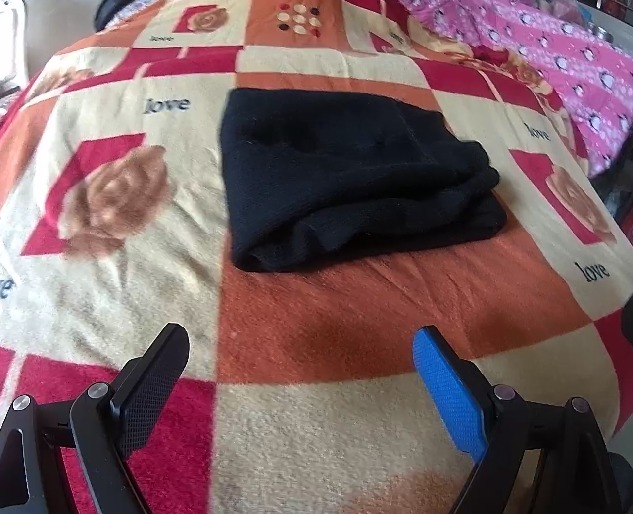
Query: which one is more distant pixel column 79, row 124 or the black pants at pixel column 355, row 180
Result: pixel column 79, row 124
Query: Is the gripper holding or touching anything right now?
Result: No, it's empty.
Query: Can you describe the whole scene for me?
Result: A folded dark cloth item rests on a blanket with cream, orange and red blocks, printed with roses and the word "love". Bright pink fabric with a small repeating print is visible at the upper right. Two black gripper jaws, one with a blue inner pad, reach in from the bottom of the view.
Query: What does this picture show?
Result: A folded black piece of clothing or cloth lies on a colorful patterned blanket, with the two open jaws of a gripper in the foreground.
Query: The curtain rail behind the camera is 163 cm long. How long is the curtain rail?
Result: The curtain rail is 163 cm long.
